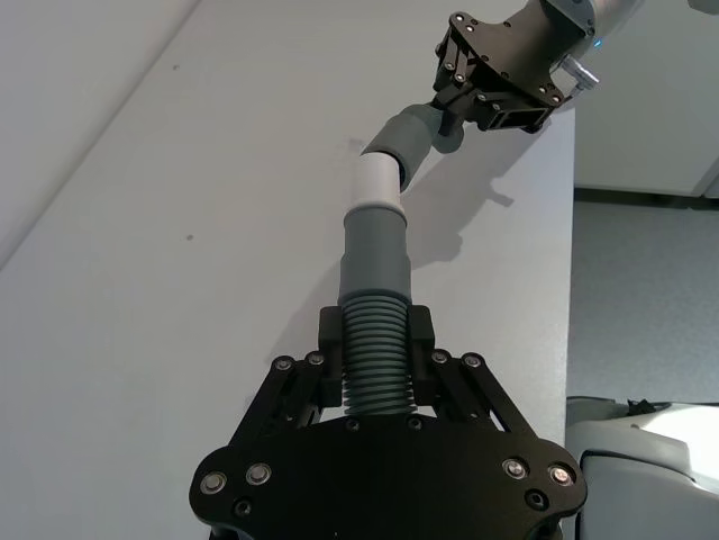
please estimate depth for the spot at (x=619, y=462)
roughly 60.7 centimeters
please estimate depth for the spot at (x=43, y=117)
roughly 42.3 centimeters
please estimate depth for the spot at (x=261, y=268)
roughly 35.2 centimeters
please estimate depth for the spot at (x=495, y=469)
roughly 10.0 centimeters
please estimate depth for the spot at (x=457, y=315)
roughly 31.8 centimeters
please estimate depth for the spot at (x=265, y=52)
roughly 50.4 centimeters
